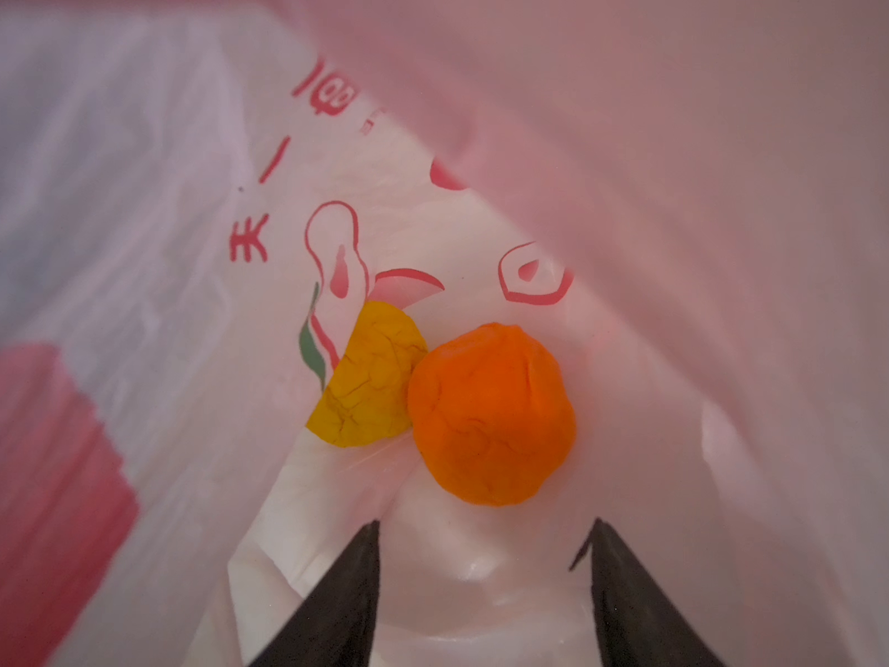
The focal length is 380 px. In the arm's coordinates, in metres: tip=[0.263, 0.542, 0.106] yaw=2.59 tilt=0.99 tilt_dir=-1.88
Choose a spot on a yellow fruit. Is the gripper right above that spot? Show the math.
Yellow fruit: pixel (378, 373)
Going straight down, the gripper lands at: (550, 537)
Gap right in the picture ≈ -0.067 m
Gap up in the picture ≈ 0.065 m
Picture right, in the arm's axes = (cos(yaw), sin(yaw)) = (cos(2.59), sin(2.59)) = (-0.852, 0.524)
Picture up, in the arm's axes = (-sin(yaw), cos(yaw)) = (-0.524, -0.852)
Move = gap right · picture right + gap up · picture up = -0.067 · (-0.852, 0.524) + 0.065 · (-0.524, -0.852) = (0.023, -0.090) m
Goal = tip + move = (0.263, 0.542) + (0.023, -0.090) = (0.286, 0.452) m
Distance to move = √(0.023² + (-0.090)²) = 0.093 m
Lined up (within 0.02 m)? 0.093 ≥ 0.02, so no
